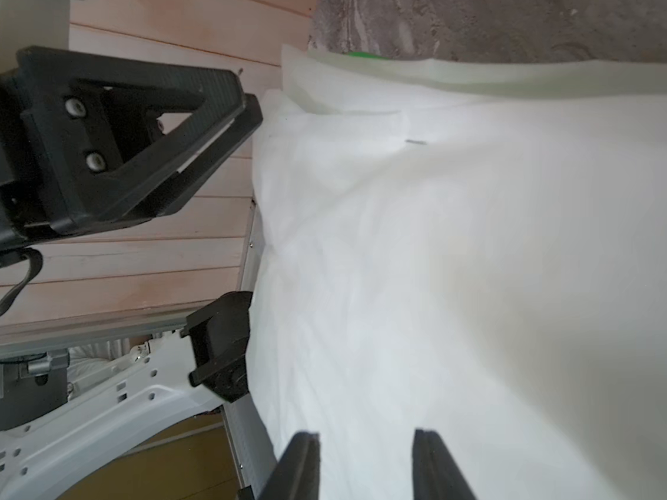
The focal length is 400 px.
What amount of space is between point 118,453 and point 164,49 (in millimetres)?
413

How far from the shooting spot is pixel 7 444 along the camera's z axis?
1.143ft

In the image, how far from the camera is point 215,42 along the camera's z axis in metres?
0.51

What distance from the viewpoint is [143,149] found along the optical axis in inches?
6.32

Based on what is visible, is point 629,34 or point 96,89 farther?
point 629,34

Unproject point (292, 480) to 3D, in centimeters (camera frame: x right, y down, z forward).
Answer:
(-0.7, 4.1, 7.9)

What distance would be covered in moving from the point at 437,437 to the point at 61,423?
363 mm

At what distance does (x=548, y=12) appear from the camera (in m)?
0.21

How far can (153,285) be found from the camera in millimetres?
689

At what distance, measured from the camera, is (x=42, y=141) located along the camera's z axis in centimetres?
14.7

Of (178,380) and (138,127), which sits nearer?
(138,127)

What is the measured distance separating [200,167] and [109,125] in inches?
1.57

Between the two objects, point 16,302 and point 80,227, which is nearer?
point 80,227

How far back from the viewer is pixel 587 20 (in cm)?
19.3

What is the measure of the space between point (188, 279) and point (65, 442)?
382 millimetres

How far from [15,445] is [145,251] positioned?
342 millimetres

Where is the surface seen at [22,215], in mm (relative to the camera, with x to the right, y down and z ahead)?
(-106, -12, 149)

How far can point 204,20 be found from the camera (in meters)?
0.50

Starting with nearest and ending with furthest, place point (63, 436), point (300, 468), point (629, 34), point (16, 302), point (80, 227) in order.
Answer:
point (300, 468) < point (80, 227) < point (629, 34) < point (63, 436) < point (16, 302)

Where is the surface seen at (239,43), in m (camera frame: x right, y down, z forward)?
(-0.120, -0.256, 0.525)

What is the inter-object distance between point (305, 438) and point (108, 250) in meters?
0.63

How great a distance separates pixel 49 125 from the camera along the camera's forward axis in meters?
0.14

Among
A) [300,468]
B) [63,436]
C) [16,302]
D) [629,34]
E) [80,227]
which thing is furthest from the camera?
[16,302]
